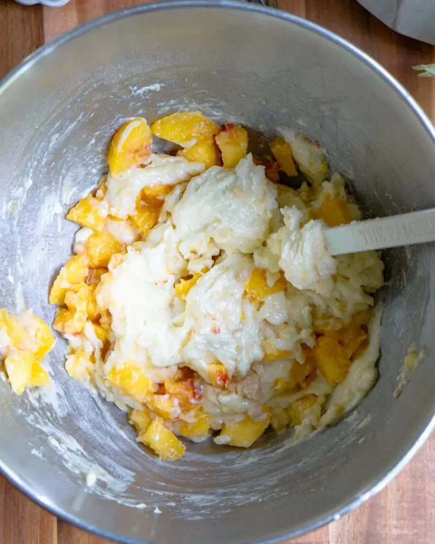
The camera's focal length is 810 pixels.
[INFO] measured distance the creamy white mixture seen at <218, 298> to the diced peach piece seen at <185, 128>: 3.0 in.
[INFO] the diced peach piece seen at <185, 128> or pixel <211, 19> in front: Pixel <211, 19>.
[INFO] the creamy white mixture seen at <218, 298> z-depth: 13.9 in.
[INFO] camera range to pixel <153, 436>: 14.0 in.
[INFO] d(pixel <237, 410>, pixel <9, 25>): 7.8 in.
